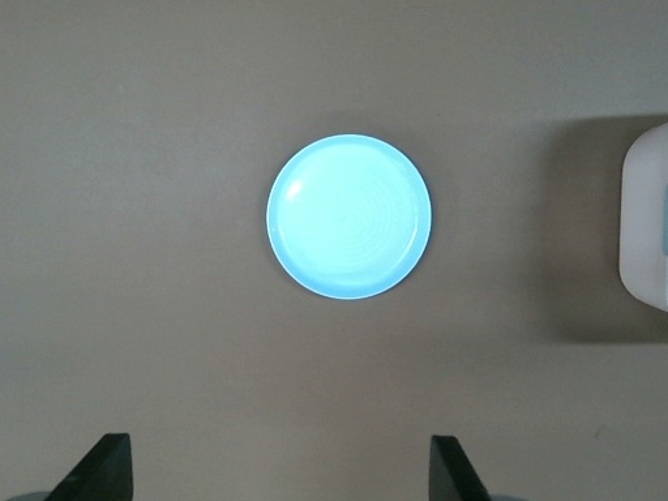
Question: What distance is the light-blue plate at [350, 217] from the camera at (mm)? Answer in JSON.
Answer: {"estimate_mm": 588}

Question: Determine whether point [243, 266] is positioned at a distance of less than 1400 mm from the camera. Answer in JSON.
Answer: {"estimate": true}

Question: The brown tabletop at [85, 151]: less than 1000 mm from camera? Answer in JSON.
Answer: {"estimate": true}

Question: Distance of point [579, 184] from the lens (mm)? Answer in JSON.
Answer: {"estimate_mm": 587}

